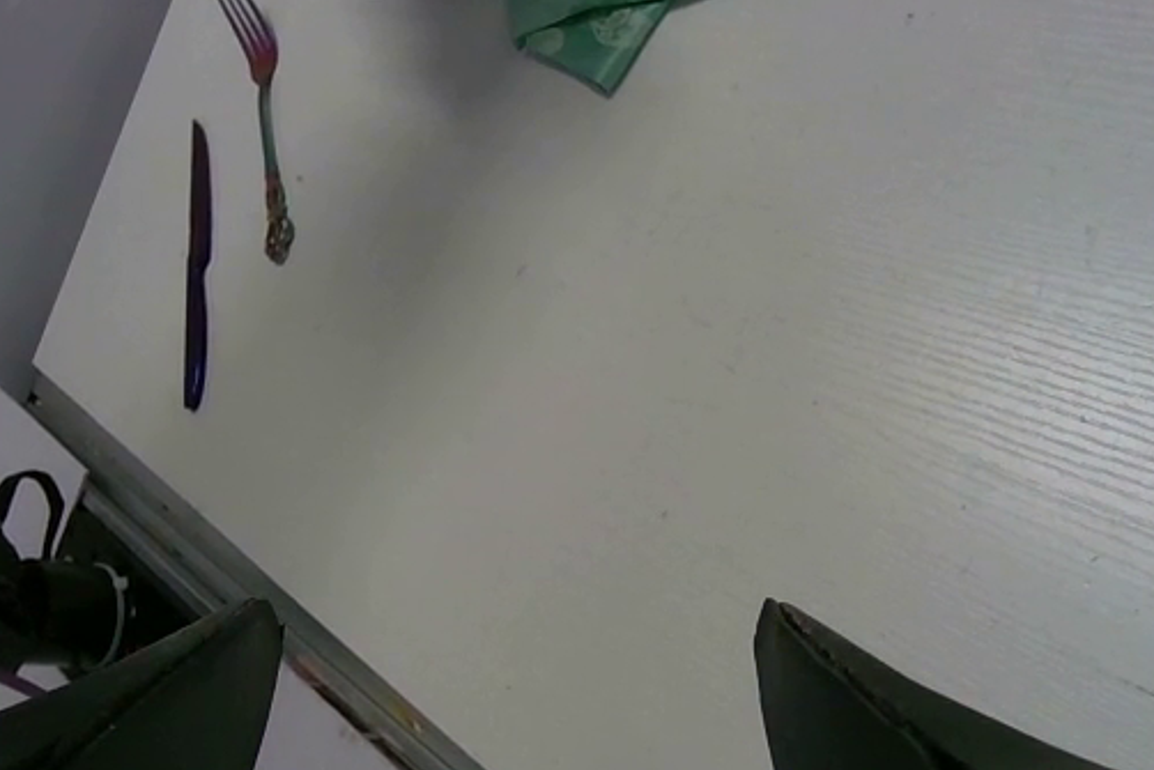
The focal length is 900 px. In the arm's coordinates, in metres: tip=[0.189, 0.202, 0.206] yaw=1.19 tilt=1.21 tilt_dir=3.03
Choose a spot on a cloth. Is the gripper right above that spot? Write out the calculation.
Cloth: at (582, 10)
Spot straight below the gripper: (871, 680)
Gap right in the picture ≈ -0.102 m
Gap up in the picture ≈ 0.308 m
Picture right, in the arm's axes = (cos(yaw), sin(yaw)) = (cos(1.19), sin(1.19)) = (0.372, 0.928)
Picture up, in the arm's axes = (-sin(yaw), cos(yaw)) = (-0.928, 0.372)
Move = gap right × picture right + gap up × picture up = -0.102 × (0.372, 0.928) + 0.308 × (-0.928, 0.372) = (-0.324, 0.020) m
Target = tip + move = (0.189, 0.202) + (-0.324, 0.020) = (-0.135, 0.222) m
Distance to move = √((-0.324)² + 0.020²) = 0.325 m
Lined up (within 0.02 m)? 0.325 ≥ 0.02, so no
